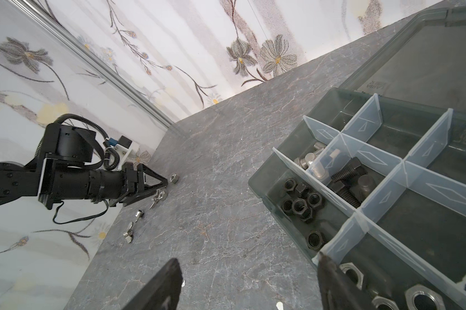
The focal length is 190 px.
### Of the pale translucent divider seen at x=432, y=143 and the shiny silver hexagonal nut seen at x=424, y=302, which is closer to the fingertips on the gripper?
shiny silver hexagonal nut

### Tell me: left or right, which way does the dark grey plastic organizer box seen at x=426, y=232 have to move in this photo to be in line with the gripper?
left

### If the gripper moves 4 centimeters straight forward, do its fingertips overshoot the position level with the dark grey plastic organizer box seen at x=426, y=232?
no

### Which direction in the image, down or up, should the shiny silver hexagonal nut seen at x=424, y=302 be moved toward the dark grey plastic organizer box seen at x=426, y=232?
up

